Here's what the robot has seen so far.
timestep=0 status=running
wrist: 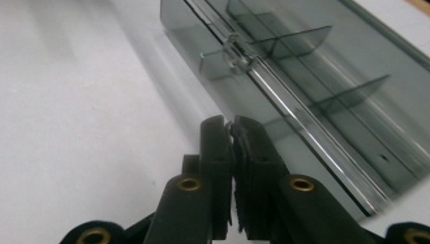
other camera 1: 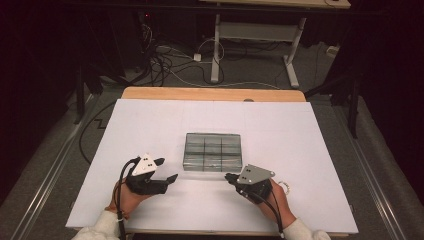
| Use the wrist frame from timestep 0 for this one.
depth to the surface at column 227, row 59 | 0.152 m. |
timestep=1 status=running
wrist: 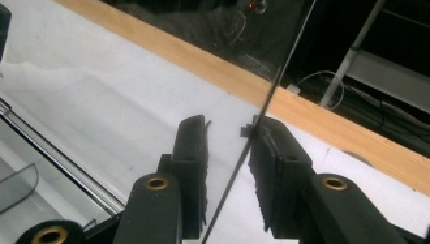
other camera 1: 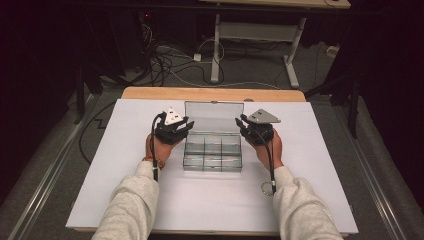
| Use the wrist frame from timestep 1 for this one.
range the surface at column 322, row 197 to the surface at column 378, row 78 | 1.549 m. |
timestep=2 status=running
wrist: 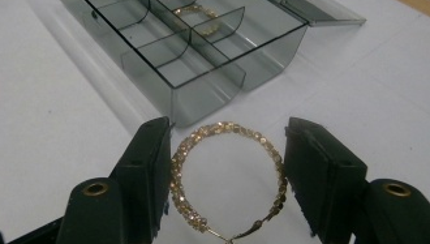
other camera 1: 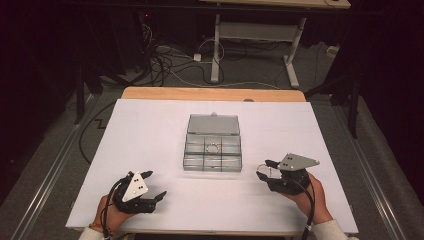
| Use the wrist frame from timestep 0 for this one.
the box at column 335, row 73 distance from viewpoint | 0.229 m. |
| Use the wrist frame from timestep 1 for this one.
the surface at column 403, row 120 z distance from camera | 1.670 m. |
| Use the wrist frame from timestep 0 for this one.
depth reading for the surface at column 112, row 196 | 0.135 m. |
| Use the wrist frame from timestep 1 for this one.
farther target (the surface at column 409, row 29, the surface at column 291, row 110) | The surface at column 409, row 29. |
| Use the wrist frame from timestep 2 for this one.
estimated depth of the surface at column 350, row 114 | 0.220 m. |
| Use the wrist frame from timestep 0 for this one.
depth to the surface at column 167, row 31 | 0.215 m. |
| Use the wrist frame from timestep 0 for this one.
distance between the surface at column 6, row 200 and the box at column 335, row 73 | 0.229 m. |
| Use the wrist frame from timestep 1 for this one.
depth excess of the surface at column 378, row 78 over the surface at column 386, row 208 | 1.158 m. |
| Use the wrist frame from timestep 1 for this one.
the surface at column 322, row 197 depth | 0.064 m. |
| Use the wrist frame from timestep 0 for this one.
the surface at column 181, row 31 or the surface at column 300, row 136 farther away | The surface at column 181, row 31. |
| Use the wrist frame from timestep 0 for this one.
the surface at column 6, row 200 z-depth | 0.123 m. |
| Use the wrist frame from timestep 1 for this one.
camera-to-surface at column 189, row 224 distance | 0.075 m. |
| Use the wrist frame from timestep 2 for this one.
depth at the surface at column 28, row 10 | 0.253 m. |
